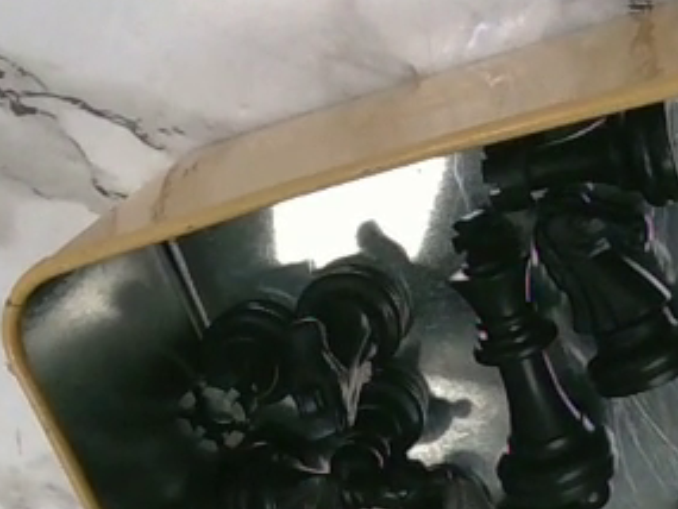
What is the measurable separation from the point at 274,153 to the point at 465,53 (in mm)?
37

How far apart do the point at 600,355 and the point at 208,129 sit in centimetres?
7.2

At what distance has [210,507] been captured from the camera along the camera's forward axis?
16.6 centimetres

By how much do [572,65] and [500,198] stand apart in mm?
30

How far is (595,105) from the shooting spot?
10.4 centimetres

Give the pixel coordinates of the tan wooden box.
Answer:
(469, 98)

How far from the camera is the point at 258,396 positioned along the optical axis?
0.515 ft

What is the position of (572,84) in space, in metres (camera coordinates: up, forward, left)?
(0.018, 0.113, -0.026)

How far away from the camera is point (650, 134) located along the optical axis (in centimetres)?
13.3

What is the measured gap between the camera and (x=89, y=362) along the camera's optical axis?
0.145 metres

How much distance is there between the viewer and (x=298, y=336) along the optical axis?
0.159 meters

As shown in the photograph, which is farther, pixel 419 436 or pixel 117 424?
pixel 419 436

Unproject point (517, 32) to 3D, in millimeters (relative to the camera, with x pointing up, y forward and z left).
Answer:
(32, 152, -26)

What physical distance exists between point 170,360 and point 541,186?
2.53 inches

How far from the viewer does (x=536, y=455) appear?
158mm

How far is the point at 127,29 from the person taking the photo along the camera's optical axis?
0.168m

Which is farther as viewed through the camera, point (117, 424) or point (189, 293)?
point (189, 293)
